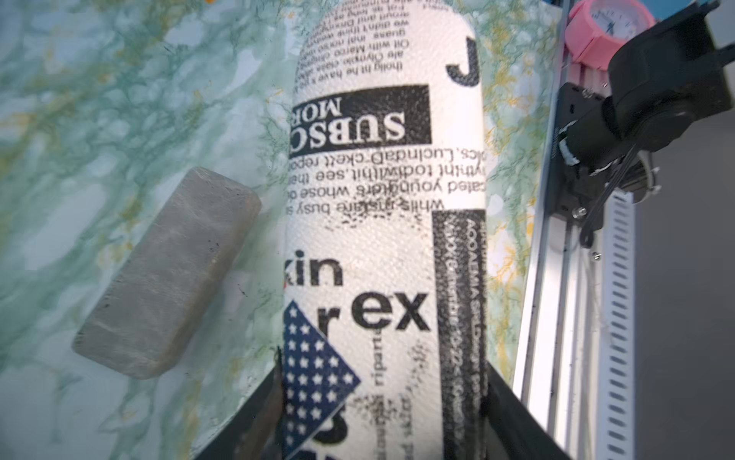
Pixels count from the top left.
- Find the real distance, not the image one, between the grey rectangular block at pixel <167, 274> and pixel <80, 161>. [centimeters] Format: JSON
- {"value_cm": 16.8}
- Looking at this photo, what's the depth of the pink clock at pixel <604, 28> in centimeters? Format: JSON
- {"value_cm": 39.7}
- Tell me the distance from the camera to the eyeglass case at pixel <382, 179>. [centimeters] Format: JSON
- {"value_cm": 6.9}
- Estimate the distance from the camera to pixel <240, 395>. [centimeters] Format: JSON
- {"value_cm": 22.6}
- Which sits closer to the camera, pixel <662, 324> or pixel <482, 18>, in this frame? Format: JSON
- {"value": "pixel <662, 324>"}
